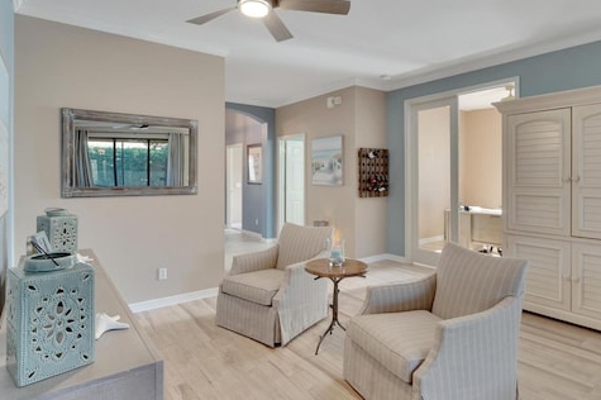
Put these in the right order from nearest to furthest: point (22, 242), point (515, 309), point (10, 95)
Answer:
point (515, 309) < point (10, 95) < point (22, 242)

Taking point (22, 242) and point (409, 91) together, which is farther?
point (409, 91)

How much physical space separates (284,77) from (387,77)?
147cm

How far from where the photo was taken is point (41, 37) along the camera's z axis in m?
3.10

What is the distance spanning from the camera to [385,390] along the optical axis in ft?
6.80

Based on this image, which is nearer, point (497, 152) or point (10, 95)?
point (10, 95)

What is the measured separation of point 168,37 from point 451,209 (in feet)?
13.0

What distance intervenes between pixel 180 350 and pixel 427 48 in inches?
145

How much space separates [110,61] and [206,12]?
1041 mm

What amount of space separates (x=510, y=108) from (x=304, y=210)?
3.68m

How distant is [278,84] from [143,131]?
2.57 m

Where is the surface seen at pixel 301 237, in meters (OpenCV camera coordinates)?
(0.02, 0.33, 3.47)

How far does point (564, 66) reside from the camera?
3.58 metres

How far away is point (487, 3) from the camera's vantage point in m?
2.80

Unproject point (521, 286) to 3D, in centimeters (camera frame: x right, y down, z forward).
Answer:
(121, 47, 203)

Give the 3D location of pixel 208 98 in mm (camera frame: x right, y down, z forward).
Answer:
(-957, -1073, 3937)

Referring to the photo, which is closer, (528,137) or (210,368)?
(210,368)

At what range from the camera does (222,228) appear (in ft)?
13.6

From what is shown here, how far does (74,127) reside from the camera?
129 inches

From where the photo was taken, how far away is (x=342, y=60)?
14.4ft

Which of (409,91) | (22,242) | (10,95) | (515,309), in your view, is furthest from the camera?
(409,91)

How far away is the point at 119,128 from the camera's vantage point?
348 centimetres

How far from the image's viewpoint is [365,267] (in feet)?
9.50
